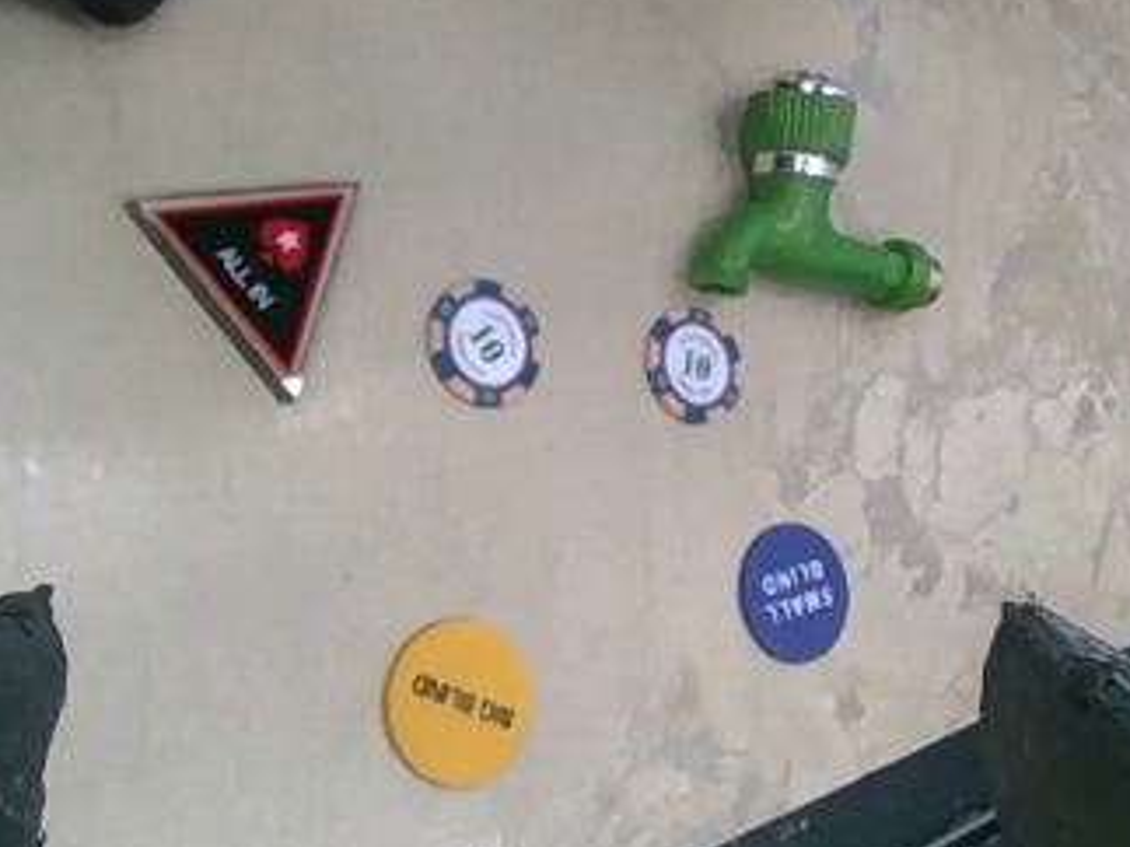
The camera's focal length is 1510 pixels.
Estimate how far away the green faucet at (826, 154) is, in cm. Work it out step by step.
Real size: about 7.0 cm
Edge pixels: (814, 284), (834, 82)
Apparent size = sqrt((834 - 814)^2 + (284 - 82)^2) = 203 px
Distance from the camera = focal length * real size / apparent size = 1510 * 7.0 / 203 = 52.1 cm
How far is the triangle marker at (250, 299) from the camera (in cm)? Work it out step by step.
Real size: about 5.1 cm
Edge pixels: (242, 193), (256, 371)
Apparent size = sqrt((256 - 242)^2 + (371 - 193)^2) = 179 px
Distance from the camera = focal length * real size / apparent size = 1510 * 5.1 / 179 = 43.0 cm
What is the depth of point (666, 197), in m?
0.522
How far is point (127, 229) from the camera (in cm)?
41.0
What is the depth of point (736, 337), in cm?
52.8
